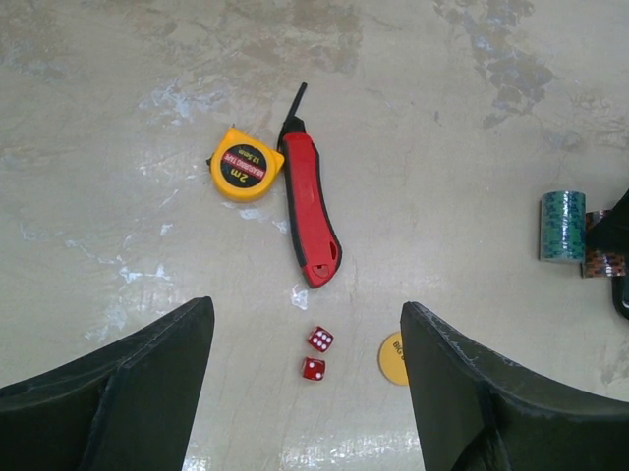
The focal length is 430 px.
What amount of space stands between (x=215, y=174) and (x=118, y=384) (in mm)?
305

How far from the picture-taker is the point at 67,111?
37.7cm

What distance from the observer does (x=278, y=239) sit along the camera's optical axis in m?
0.390

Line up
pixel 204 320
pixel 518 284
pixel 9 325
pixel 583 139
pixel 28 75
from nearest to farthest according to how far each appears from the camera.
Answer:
pixel 204 320 < pixel 9 325 < pixel 28 75 < pixel 518 284 < pixel 583 139

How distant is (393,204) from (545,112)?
215 mm

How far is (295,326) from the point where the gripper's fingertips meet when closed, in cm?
24.0

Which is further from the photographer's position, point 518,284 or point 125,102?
point 518,284

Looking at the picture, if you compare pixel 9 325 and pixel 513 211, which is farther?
pixel 513 211

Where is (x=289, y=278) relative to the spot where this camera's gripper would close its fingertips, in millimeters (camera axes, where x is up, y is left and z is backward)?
(-14, 20, -238)

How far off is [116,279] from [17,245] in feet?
0.272

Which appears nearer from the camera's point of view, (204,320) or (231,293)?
(204,320)

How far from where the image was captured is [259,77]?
0.412m

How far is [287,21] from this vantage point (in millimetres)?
426

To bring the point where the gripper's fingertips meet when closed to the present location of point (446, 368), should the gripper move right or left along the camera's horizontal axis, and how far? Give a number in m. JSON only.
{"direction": "right", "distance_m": 0.032}

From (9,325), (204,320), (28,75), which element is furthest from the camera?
(28,75)

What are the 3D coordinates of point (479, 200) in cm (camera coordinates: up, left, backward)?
(3.6, -17.0, -43.1)

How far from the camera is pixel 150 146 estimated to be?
0.384 meters

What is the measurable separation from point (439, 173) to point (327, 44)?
0.173 meters

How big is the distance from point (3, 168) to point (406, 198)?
0.358 metres

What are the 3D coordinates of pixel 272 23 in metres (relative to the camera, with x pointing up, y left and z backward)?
(0.212, 0.041, -0.423)

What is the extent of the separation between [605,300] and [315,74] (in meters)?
0.386

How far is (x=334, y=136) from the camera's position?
1.362ft

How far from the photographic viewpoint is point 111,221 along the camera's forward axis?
369 mm

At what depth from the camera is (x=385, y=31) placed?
0.443m

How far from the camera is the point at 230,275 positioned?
1.242 ft

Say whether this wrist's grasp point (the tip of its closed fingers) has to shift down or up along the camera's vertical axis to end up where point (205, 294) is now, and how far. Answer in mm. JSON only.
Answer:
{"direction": "down", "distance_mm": 27}

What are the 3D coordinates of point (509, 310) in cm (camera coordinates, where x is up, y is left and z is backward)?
(-7.6, -19.6, -41.8)
